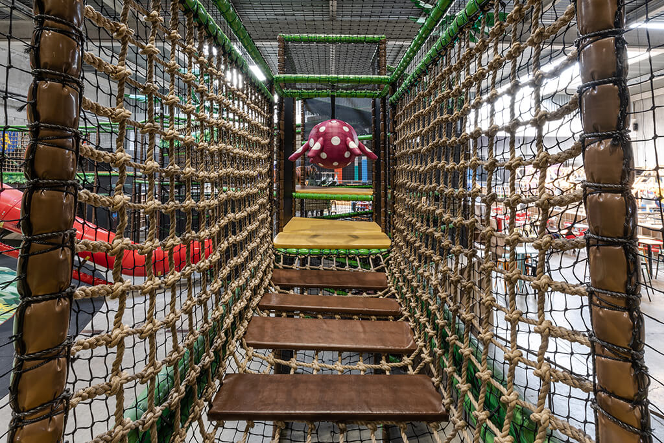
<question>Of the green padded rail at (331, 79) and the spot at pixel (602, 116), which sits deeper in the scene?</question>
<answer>green padded rail at (331, 79)</answer>
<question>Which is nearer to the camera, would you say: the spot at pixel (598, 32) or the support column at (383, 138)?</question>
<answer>spot at pixel (598, 32)</answer>
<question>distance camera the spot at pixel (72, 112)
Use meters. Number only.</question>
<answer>1.34</answer>
